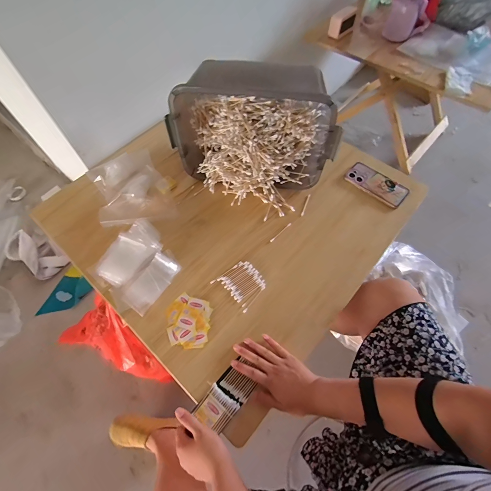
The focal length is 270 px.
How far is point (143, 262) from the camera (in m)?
0.618
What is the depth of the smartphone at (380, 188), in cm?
73.4
